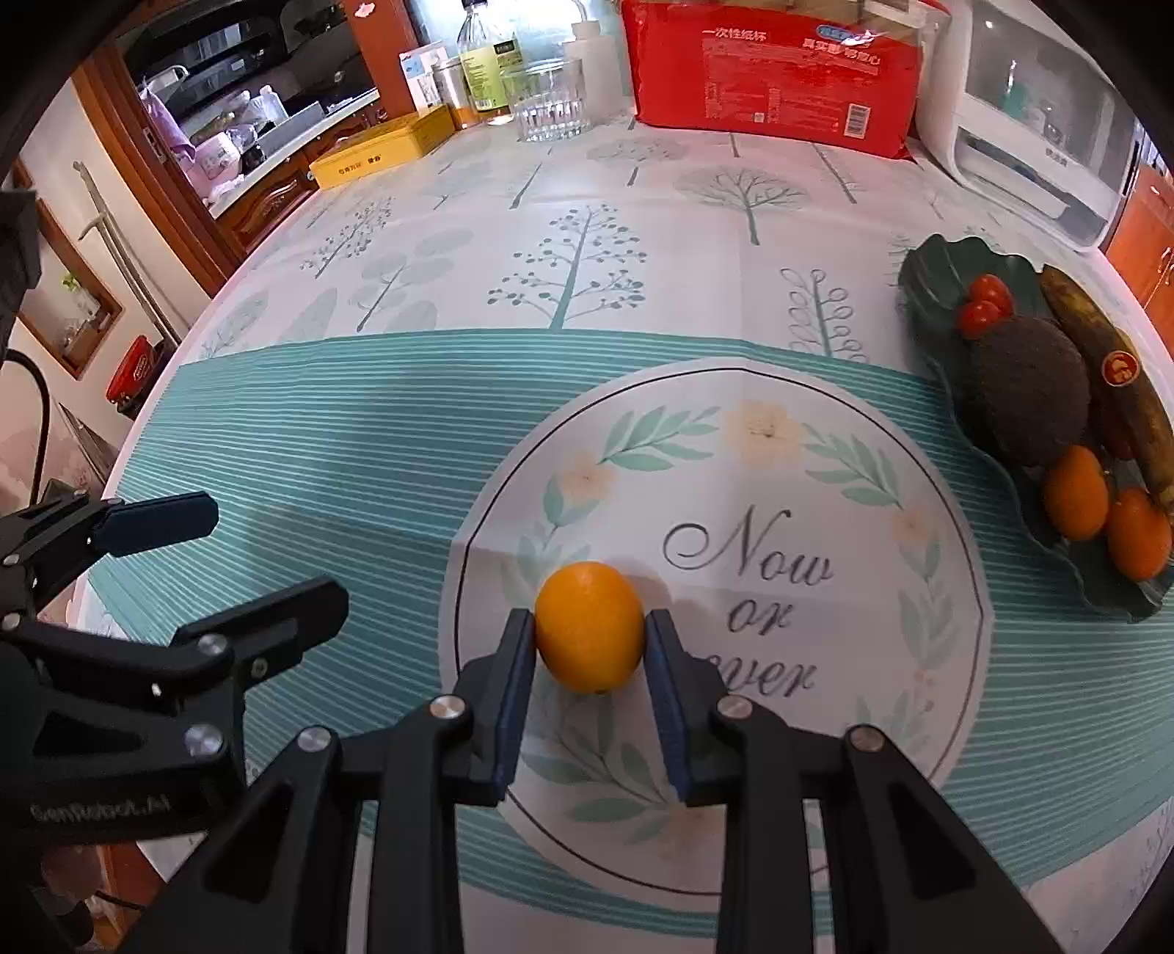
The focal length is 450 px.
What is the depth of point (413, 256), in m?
0.259
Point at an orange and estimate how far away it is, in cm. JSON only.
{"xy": [588, 634], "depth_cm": 11.1}
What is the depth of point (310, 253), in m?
0.312
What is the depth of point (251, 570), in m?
0.170
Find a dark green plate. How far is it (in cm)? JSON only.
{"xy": [935, 276], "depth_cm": 16.7}
